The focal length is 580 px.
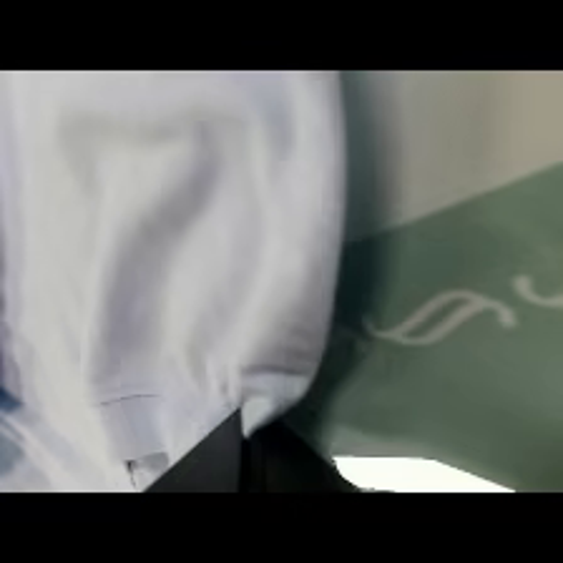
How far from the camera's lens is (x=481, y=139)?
0.096m

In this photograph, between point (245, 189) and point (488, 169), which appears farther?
point (245, 189)

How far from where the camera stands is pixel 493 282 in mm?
107

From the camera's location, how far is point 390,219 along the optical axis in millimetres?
115

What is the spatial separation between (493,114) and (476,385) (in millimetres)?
53

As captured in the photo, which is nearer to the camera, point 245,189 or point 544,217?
point 544,217

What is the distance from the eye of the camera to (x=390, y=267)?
0.394ft

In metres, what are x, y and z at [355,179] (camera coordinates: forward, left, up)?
(0.117, -0.023, 0.027)

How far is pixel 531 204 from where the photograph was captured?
0.312 ft

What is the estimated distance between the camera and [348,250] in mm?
126

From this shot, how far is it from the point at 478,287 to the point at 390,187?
25 millimetres

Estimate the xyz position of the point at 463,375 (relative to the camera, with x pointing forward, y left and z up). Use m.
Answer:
(0.119, -0.045, -0.013)

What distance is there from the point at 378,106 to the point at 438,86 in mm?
12

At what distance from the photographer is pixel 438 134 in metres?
0.101

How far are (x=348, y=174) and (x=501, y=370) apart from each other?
0.162 feet

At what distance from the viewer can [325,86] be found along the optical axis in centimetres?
11.1

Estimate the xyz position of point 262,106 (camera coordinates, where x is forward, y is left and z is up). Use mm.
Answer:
(125, -4, 45)

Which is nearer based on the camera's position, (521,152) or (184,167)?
(521,152)

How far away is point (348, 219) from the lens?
12.3 cm
